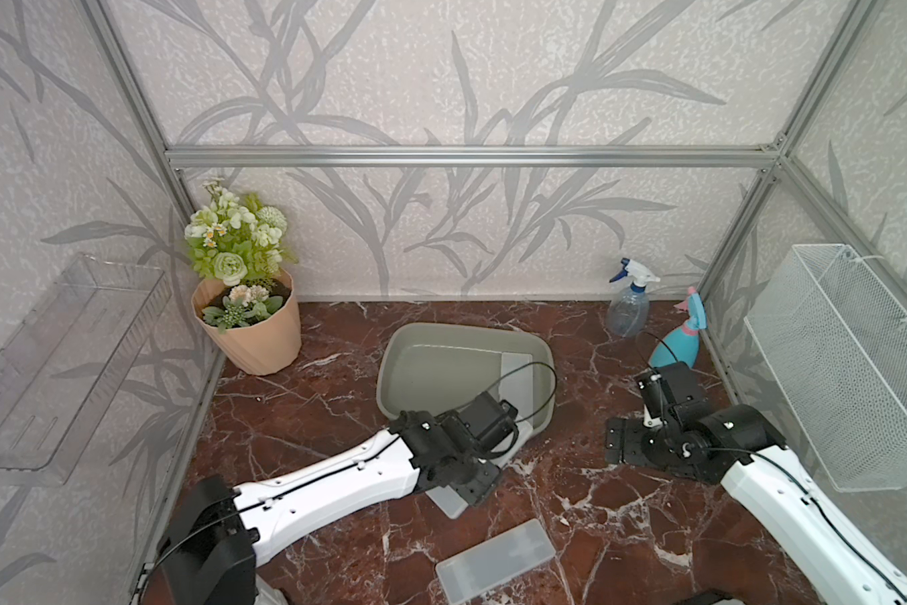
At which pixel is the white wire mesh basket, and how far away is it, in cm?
(887, 416), 61.3 cm
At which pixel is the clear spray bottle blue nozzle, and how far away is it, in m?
(628, 312), 1.167 m
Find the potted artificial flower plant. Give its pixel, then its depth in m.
(250, 306), 0.958 m
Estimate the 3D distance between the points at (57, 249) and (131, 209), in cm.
19.7
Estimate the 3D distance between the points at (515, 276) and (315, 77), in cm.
61.9
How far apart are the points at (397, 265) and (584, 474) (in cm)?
63.6
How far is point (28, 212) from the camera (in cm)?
67.6
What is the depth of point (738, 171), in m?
1.013
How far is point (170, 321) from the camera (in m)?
1.030
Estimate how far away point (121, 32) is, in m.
0.807
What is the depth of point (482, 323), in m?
1.189
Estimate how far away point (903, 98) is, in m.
0.734
